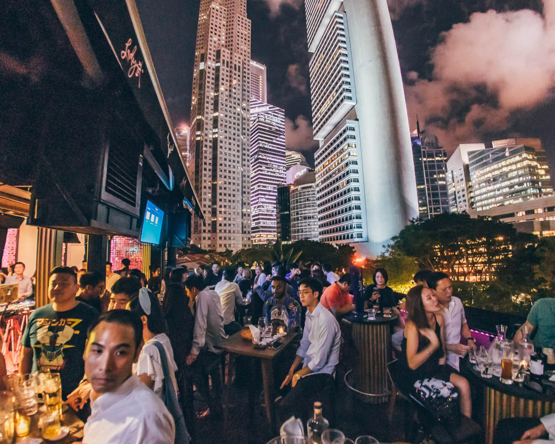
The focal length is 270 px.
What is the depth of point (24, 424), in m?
1.638
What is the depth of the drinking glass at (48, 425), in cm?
163.0
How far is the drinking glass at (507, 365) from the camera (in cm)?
227.0
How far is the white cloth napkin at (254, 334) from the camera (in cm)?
346.9
